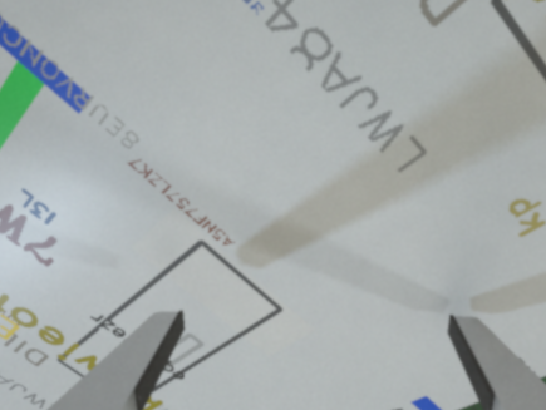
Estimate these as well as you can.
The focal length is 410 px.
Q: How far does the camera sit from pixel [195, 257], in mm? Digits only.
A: 121
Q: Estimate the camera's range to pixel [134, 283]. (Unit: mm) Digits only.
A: 133
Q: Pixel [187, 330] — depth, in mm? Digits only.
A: 139
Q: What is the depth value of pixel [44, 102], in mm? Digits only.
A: 106
